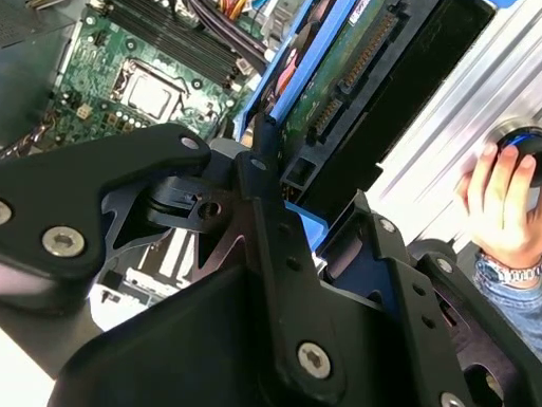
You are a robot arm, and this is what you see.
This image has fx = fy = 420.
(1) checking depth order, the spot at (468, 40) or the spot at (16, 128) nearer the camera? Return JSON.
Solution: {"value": "spot at (468, 40)"}
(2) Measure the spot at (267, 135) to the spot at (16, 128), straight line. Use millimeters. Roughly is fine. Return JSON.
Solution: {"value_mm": 375}
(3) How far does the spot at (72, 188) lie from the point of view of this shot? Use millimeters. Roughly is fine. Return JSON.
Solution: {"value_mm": 78}
